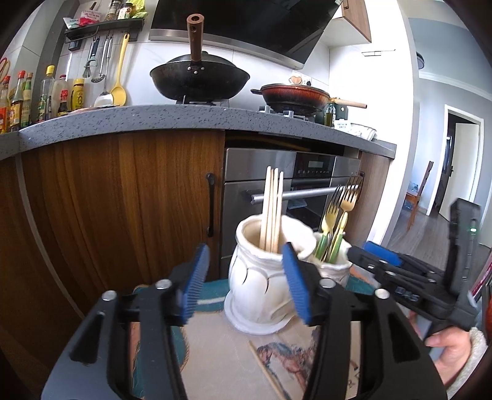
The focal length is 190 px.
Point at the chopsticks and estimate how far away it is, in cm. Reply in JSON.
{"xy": [272, 209], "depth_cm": 22.3}
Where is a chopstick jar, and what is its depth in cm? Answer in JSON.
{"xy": [261, 277], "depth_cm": 17.2}
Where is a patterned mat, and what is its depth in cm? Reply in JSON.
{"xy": [215, 354], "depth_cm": 18.4}
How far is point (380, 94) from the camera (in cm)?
80.5
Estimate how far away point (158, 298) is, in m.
0.068
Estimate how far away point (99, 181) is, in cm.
28.4
